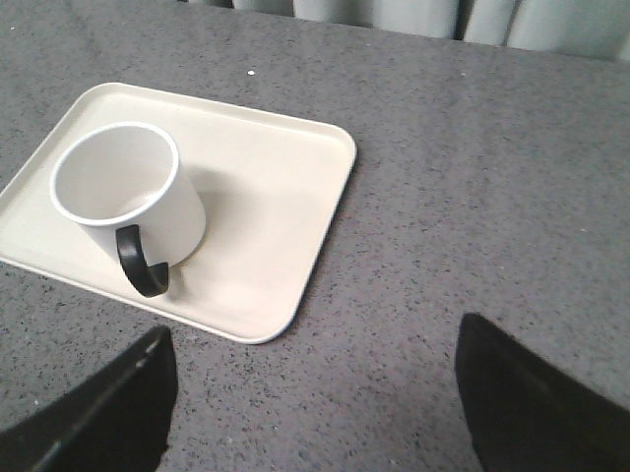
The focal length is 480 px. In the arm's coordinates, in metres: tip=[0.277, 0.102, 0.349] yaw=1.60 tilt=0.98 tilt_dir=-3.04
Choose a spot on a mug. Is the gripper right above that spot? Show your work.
Mug: at (121, 184)
Going straight down, the gripper lands: below the picture
Offset right in the picture ≈ -0.191 m
Offset up in the picture ≈ 0.229 m
Picture right, in the arm's axes = (cos(yaw), sin(yaw)) = (cos(1.60), sin(1.60)) = (-0.029, 1.000)
Picture up, in the arm's axes = (-sin(yaw), cos(yaw)) = (-1.000, -0.029)
Move = offset right × picture right + offset up × picture up = -0.191 × (-0.029, 1.000) + 0.229 × (-1.000, -0.029) = (-0.223, -0.198) m
Goal = tip + move = (0.277, 0.102) + (-0.223, -0.198) = (0.054, -0.096) m
Length of the move = √((-0.223)² + (-0.198)²) = 0.298 m
Lined up (within 0.02 m)? 0.298 ≥ 0.02, so no
